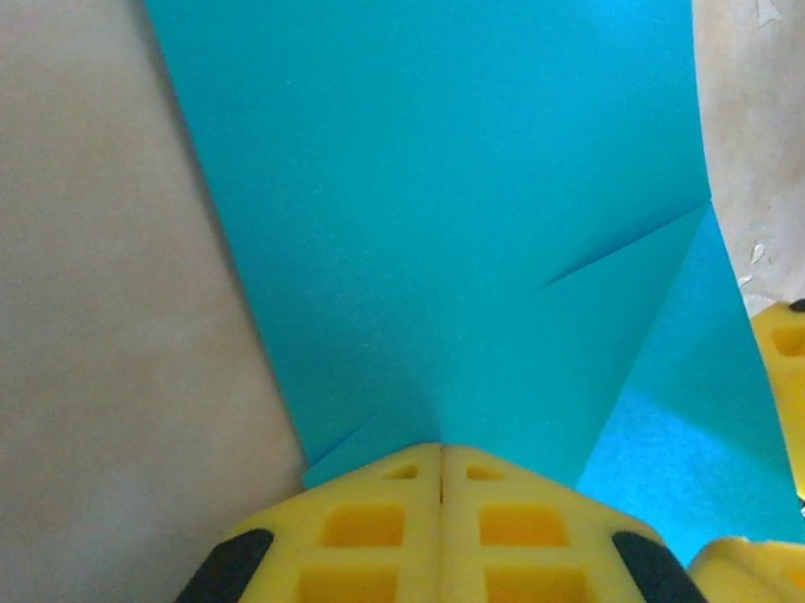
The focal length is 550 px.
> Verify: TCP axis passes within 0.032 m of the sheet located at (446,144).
No
